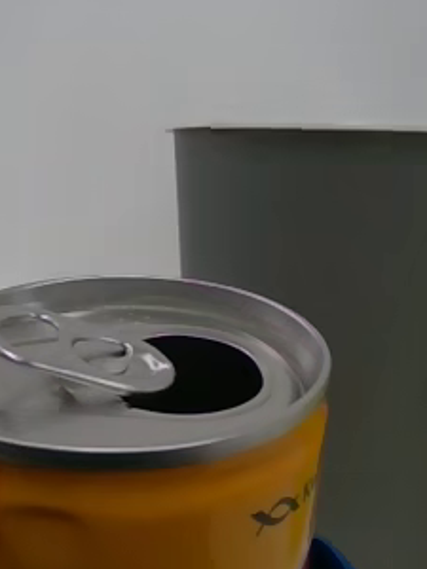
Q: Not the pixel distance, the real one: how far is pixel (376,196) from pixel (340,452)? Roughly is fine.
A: around 5 inches
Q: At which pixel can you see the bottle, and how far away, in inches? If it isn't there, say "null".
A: null
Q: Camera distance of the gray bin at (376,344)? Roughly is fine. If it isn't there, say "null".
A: around 13 inches
